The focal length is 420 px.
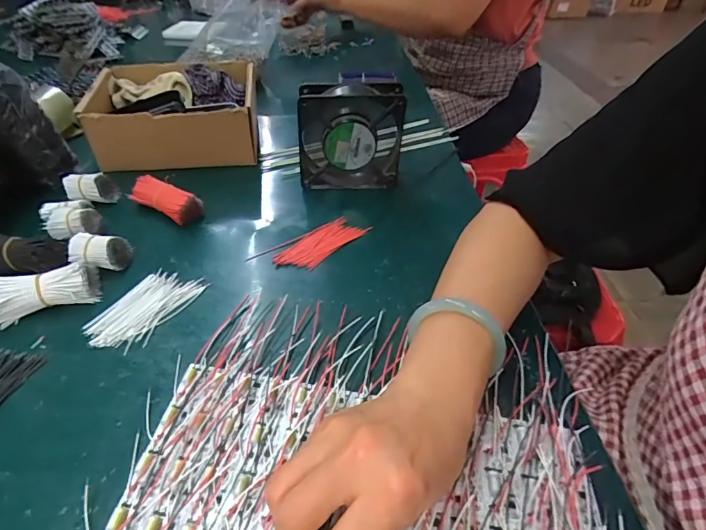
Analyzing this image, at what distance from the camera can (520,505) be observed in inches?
10.73

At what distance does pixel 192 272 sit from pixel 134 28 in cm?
110.6

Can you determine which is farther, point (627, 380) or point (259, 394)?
point (627, 380)

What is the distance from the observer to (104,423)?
29.3 centimetres

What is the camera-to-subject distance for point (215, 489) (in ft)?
0.86

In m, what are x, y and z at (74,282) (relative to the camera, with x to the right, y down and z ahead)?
(-0.255, 0.016, 0.362)

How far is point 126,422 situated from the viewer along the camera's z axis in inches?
11.66

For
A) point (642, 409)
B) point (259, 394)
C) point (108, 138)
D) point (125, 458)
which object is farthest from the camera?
point (108, 138)

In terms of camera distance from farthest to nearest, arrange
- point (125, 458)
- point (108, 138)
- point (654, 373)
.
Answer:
point (108, 138) → point (654, 373) → point (125, 458)

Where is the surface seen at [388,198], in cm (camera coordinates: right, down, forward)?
(4.1, -8.0, 51.9)

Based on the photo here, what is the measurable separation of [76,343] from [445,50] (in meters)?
0.92

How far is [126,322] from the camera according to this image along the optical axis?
0.36m

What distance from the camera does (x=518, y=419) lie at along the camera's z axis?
31.6cm

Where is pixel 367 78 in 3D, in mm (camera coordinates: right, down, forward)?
(23, -337, 776)

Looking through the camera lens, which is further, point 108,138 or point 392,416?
point 108,138

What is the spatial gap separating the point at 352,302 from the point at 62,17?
1.06 metres

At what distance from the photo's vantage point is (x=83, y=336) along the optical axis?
0.35m

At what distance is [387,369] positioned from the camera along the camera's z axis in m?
0.34

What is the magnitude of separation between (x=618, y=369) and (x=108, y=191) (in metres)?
0.59

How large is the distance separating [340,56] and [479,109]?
33.4 centimetres

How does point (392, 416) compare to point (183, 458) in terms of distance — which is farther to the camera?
point (183, 458)

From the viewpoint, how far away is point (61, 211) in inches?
17.18

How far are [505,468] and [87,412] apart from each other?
0.30m
